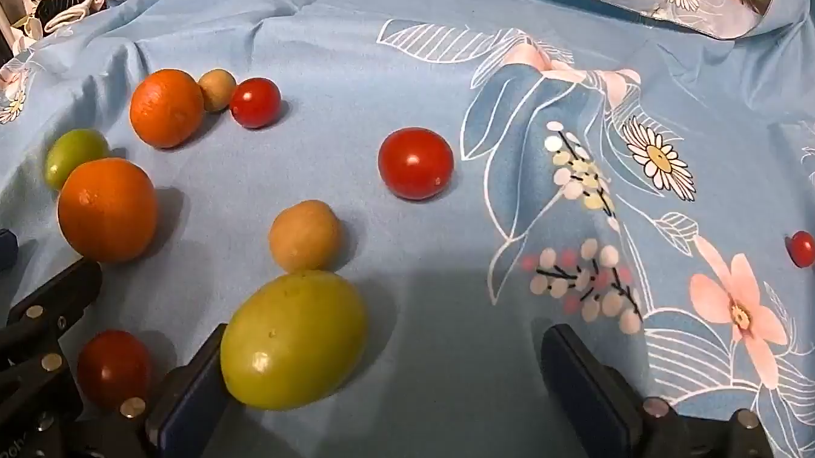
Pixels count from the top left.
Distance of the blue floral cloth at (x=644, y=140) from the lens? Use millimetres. Roughly 210 millimetres.
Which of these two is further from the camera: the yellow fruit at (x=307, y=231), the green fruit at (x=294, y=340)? The yellow fruit is farther.
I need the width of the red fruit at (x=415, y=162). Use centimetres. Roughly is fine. Close to 3 centimetres.
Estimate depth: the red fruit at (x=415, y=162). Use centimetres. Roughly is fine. Close to 14 centimetres.
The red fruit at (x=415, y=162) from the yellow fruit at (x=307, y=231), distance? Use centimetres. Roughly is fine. Somewhere around 5 centimetres.
